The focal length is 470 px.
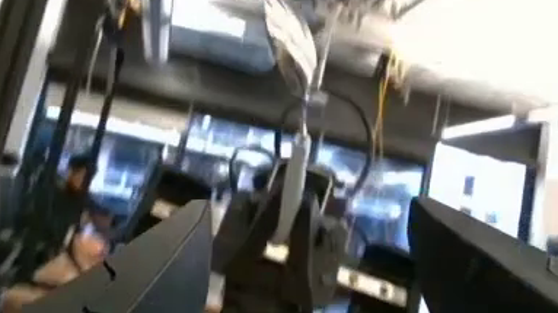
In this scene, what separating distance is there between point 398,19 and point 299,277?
3.621m

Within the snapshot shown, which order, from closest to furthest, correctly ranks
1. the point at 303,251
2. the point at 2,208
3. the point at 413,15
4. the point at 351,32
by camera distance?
the point at 303,251, the point at 2,208, the point at 413,15, the point at 351,32

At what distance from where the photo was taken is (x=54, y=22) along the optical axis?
11.858ft

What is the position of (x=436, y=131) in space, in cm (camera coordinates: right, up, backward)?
(157.7, 25.2, -477.6)

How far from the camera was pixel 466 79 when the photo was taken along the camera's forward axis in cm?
433.4

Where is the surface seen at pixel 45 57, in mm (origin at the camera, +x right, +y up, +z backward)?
(-1780, 758, -3592)

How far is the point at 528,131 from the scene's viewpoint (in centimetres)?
479.9

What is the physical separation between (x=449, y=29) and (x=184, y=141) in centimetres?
228.7

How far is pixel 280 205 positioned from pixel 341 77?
14.520ft

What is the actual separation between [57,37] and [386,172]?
3.150 metres

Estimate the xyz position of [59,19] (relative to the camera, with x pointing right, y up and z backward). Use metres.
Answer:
(-1.703, 1.061, -3.632)

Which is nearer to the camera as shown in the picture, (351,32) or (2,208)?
(2,208)

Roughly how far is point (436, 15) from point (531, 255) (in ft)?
12.153

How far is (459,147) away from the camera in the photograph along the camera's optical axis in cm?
483.1

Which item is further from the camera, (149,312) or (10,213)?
(10,213)

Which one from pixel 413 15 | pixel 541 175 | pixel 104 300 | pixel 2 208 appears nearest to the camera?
pixel 104 300

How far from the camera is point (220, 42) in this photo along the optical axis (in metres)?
3.812

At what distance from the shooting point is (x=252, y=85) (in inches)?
162.37

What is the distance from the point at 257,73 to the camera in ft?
13.572

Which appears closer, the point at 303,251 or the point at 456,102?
the point at 303,251

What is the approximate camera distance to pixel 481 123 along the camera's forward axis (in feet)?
15.586

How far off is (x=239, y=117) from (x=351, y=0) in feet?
4.416

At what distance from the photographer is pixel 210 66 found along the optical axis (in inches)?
159.90
